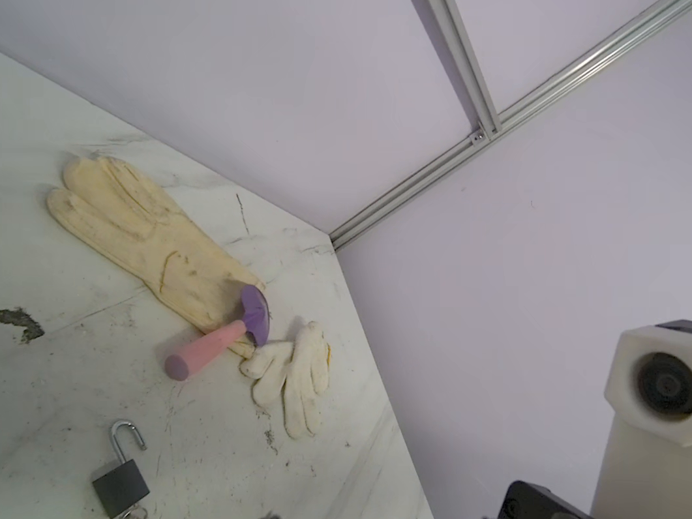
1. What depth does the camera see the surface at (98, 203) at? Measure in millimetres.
452 mm
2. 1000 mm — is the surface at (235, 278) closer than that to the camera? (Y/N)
Y
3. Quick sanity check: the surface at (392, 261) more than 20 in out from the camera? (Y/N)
Y
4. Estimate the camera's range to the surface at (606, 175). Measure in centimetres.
74.5 cm
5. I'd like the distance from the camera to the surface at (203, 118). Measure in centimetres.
63.4 cm
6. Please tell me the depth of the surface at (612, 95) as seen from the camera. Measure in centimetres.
76.6 cm
